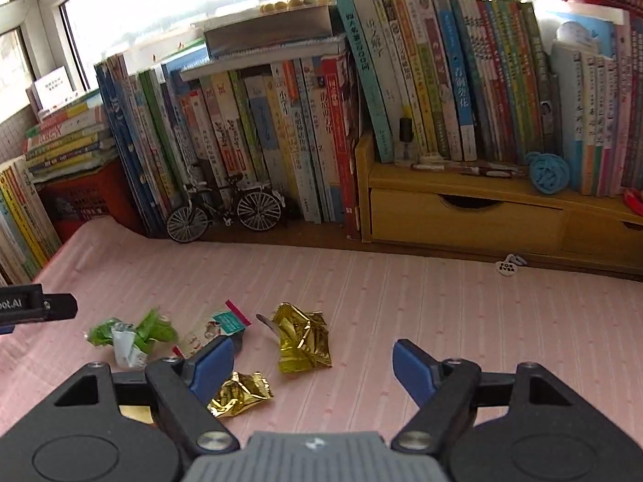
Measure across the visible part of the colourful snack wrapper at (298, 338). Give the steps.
Real span ~ 5.0 cm
Edges: (280, 346), (327, 326)
Span in pixels = sqrt((327 - 280)**2 + (346 - 326)**2) = 51 px
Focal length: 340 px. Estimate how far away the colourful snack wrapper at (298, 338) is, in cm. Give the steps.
Distance = focal length * real span / span in pixels = 340 * 5.0 / 51 = 33.3 cm
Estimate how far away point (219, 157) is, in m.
0.444
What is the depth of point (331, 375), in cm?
30.5
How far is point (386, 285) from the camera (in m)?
0.378
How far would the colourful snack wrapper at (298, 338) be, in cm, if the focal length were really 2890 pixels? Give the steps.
Distance = focal length * real span / span in pixels = 2890 * 5.0 / 51 = 283.3 cm
